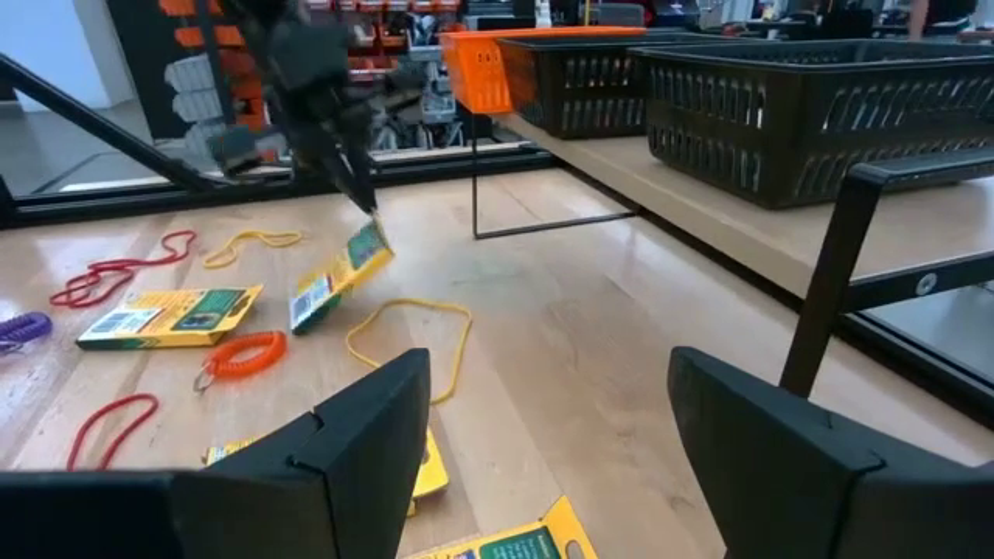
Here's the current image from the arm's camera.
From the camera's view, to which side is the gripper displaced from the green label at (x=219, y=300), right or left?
right
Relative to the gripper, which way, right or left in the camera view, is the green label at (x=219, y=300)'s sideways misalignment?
left
